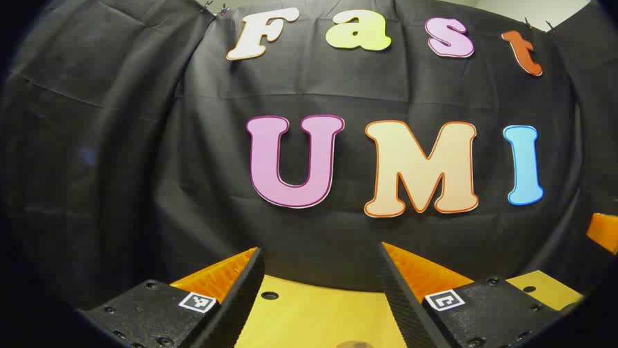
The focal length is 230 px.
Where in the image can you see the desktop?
(292, 326)

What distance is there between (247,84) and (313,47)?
0.932 feet

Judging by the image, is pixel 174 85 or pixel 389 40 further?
pixel 174 85

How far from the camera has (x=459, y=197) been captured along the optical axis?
0.515 metres

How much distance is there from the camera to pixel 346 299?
0.579m

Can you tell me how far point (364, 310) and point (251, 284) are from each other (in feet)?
1.889

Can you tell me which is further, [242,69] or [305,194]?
[242,69]

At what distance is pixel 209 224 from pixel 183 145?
1.115 feet

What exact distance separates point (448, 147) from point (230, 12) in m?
1.304

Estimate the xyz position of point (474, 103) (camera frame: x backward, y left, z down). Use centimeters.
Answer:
(-51.2, -51.9, -23.5)

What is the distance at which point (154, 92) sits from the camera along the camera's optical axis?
2.150 feet

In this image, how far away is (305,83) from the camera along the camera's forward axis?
0.646 m

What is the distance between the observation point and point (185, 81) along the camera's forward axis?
760 mm

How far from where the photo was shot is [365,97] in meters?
0.592

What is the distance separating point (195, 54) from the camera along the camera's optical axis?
783 mm

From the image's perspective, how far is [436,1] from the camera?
21.79 inches

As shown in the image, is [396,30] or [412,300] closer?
[412,300]

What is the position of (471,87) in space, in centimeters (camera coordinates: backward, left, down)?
(-51.6, -52.5, -30.1)
